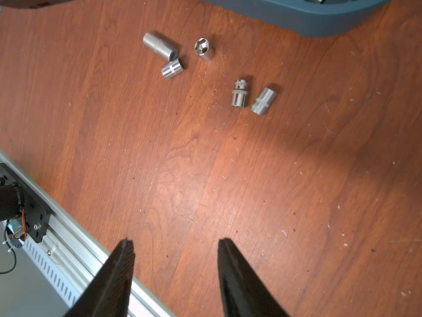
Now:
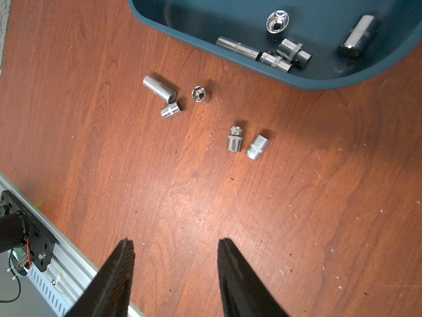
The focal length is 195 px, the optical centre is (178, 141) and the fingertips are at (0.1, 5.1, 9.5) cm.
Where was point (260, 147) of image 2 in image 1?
[266, 100]
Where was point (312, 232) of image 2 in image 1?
[318, 189]
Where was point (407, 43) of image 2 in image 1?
out of view
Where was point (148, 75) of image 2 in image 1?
[148, 33]
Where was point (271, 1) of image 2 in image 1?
out of view
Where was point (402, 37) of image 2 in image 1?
out of view
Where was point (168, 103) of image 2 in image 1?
[170, 60]
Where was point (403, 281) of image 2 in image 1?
[414, 236]
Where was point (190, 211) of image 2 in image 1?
[189, 174]
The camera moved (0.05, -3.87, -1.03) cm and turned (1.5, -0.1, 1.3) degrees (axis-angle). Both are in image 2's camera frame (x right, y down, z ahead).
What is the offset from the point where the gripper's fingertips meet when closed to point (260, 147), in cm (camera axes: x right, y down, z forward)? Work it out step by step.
Same point in image 1: (266, 100)
Lens distortion: small, but non-square pixels can throw off triangulation
Depth by eye ≈ 19.8 cm
Right of the camera = (x − centre x) × depth ÷ focal length = (260 − 178) × 19.8 ÷ 195 = 8.3 cm
Down from the camera = (y − centre y) × depth ÷ focal length = (147 − 141) × 19.8 ÷ 195 = 0.6 cm
Offset = (right, down, depth) − fingertips = (8.3, 0.6, 19.8) − (0.1, 5.1, 9.5) = (8.2, -4.5, 10.3) cm
Would closing now pinch that exact spot? no
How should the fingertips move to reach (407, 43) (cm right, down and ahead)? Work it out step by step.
Same point in image 1: out of view, so can't triangulate
Depth by eye ≈ 11.2 cm
Right of the camera ≈ 13.2 cm
Down from the camera ≈ -5.2 cm
Offset = (right, down, depth) − fingertips = (13.2, -5.2, 11.2) − (0.1, 5.1, 9.5) = (13.1, -10.3, 1.7) cm
Would closing now pinch that exact spot? no
